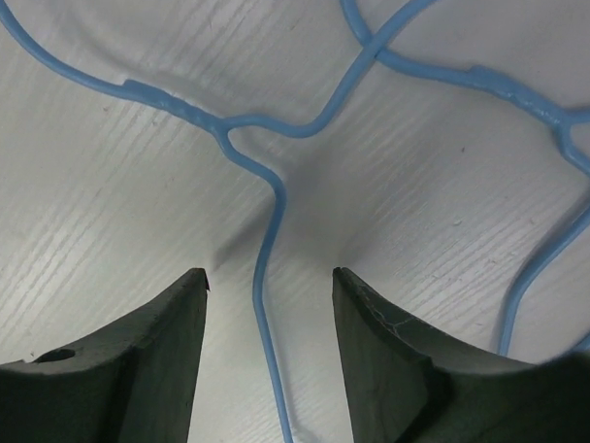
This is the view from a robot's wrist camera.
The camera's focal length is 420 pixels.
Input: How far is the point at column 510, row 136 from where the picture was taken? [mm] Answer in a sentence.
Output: The camera is separated from the point at column 510, row 136 by 130 mm.
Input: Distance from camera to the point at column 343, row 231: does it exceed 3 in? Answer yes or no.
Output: yes
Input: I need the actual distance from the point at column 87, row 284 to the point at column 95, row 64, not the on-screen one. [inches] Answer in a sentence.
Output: The Euclidean distance from the point at column 87, row 284 to the point at column 95, row 64 measures 3.4 in.
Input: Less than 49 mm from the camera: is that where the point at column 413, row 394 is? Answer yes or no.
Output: no
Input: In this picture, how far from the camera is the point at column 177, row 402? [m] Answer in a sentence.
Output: Relative to the camera, the point at column 177, row 402 sits at a depth of 0.102 m.
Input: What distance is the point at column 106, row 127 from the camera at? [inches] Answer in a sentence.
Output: The point at column 106, row 127 is at a depth of 5.5 in.
